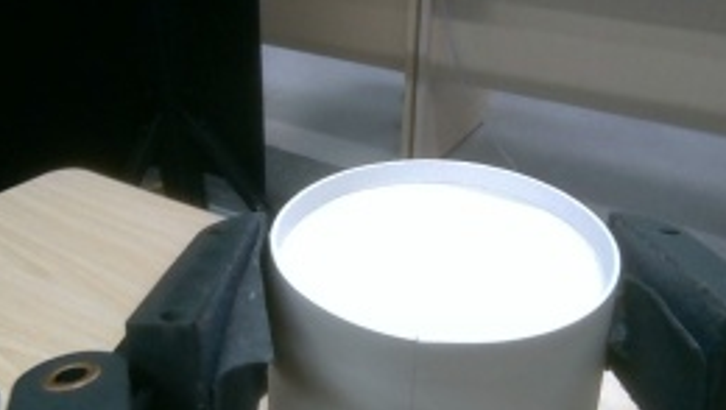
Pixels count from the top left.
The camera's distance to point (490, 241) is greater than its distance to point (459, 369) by 0.021m.
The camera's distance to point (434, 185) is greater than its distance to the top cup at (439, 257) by 0.029m.
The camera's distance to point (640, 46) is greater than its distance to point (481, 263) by 1.174m.
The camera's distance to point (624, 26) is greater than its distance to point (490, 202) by 1.152m.
